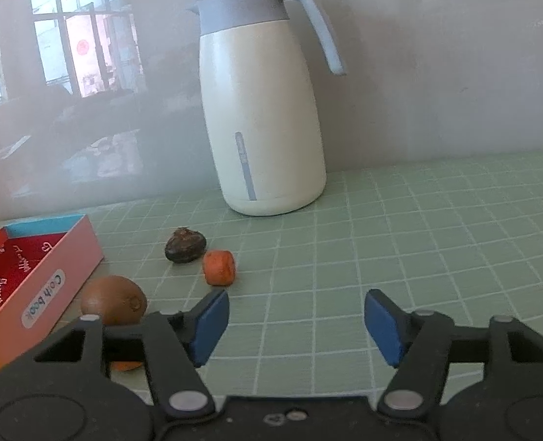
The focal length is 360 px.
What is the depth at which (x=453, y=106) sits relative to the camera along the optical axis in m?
0.446

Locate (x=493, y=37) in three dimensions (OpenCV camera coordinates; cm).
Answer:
(30.3, -25.3, 38.9)

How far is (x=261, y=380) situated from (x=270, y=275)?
11.4cm

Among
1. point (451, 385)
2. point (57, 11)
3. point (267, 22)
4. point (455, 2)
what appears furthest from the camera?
point (57, 11)

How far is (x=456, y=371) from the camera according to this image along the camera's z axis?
0.182 metres

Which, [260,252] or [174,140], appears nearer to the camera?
[260,252]

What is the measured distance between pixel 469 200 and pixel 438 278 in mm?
143

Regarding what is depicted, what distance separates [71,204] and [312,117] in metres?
0.483

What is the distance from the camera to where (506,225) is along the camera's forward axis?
12.09 inches

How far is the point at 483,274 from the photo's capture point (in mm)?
258

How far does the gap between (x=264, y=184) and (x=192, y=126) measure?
0.190 meters

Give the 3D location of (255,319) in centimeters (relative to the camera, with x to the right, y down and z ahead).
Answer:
(-1.3, 7.6, 27.4)

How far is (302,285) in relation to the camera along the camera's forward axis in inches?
11.80

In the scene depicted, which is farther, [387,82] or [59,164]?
[59,164]

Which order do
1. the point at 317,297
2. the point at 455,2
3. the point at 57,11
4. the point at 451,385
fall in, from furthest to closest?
the point at 57,11 → the point at 455,2 → the point at 317,297 → the point at 451,385

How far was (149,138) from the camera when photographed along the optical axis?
534mm

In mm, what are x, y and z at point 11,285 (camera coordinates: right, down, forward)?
(-336, 85, 377)

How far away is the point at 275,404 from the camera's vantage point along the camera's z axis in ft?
0.190

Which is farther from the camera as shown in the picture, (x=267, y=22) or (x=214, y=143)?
(x=214, y=143)

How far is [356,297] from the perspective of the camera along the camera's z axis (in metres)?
0.274

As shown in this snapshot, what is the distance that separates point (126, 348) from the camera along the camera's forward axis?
0.085 metres

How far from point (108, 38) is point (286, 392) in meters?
0.528

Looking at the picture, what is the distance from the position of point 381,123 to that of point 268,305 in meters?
0.317
